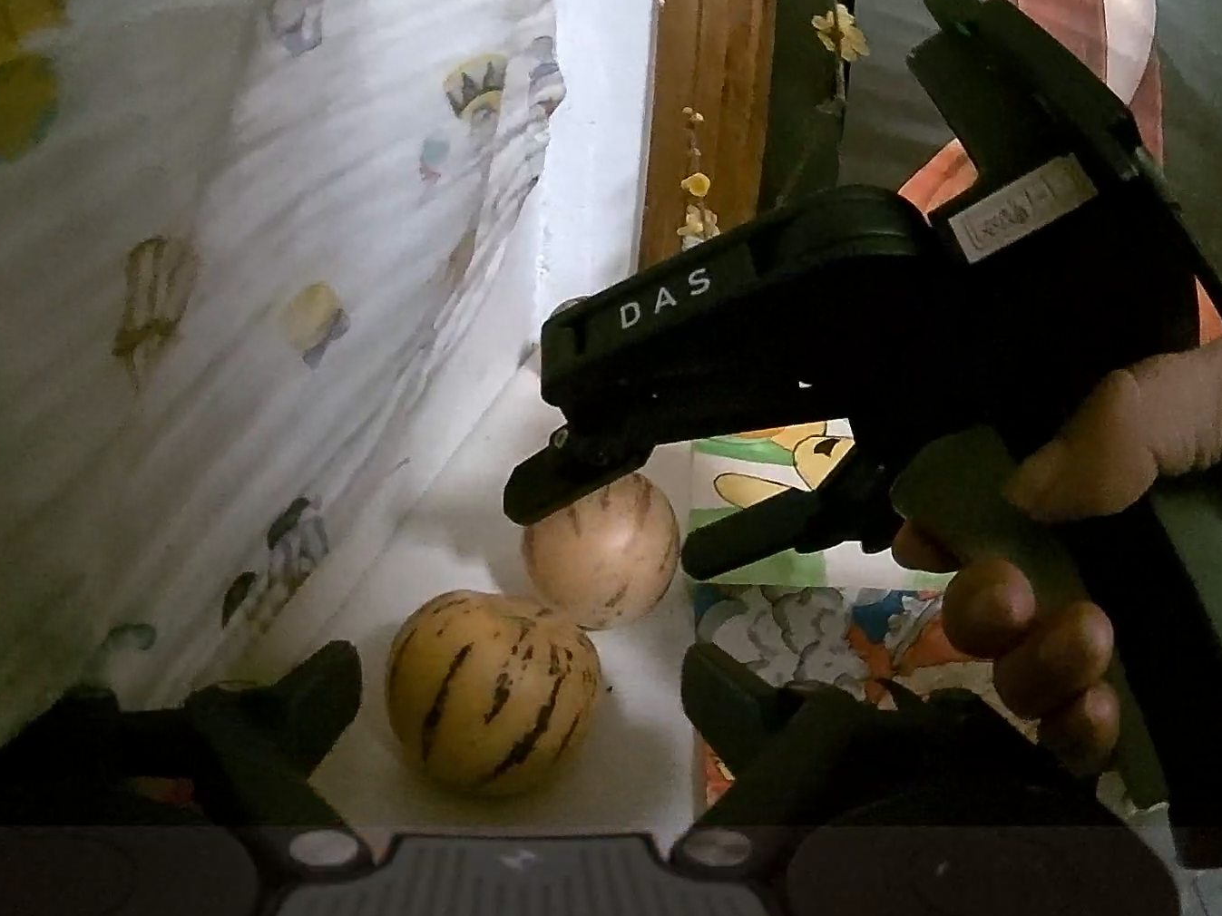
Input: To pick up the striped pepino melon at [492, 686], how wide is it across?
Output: 4.7 centimetres
